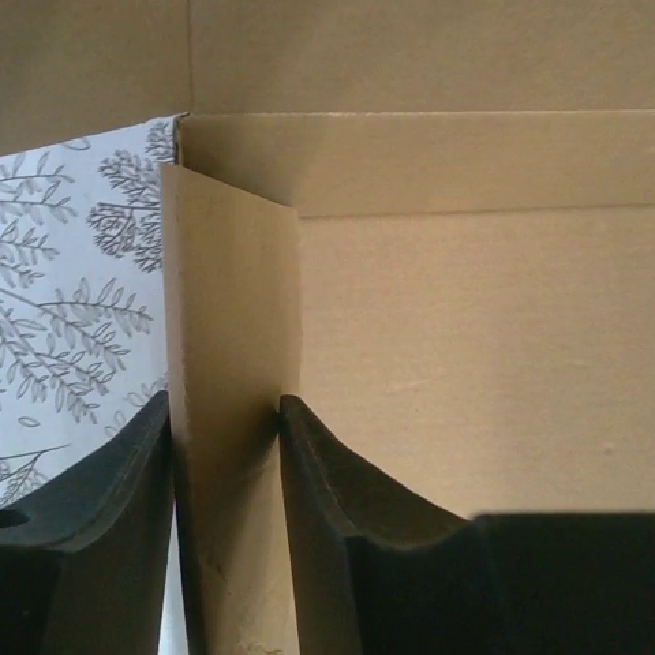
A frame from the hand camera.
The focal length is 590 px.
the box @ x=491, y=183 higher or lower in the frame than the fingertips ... Higher.
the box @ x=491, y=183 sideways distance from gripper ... 73 millimetres to the right.
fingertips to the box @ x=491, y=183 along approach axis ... 57 millimetres.
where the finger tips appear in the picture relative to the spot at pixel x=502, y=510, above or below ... Above.
